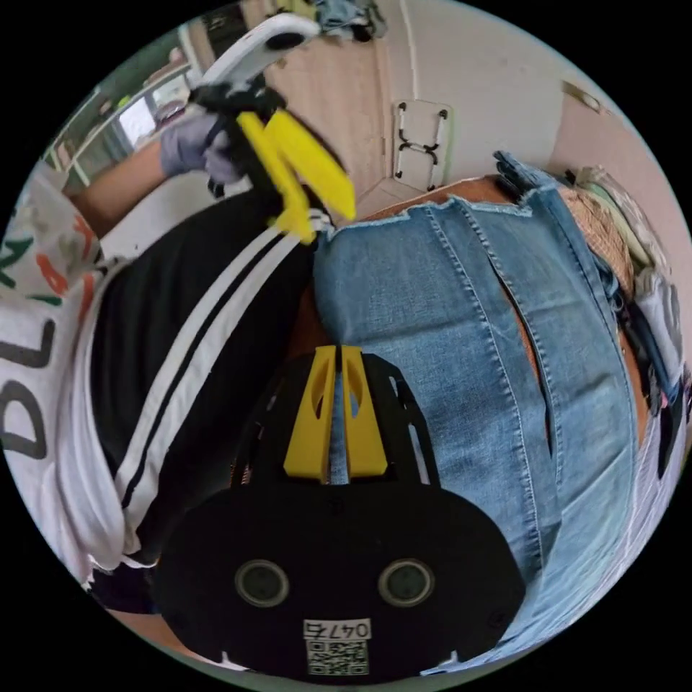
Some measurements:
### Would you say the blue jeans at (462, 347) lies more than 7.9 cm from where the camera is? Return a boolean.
True

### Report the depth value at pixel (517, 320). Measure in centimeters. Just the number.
18.9

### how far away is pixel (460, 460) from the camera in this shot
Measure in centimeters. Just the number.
15.6

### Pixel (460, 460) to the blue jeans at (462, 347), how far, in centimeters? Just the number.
11.2

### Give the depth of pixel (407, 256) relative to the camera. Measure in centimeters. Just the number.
24.6

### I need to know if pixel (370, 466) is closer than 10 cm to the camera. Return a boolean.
True

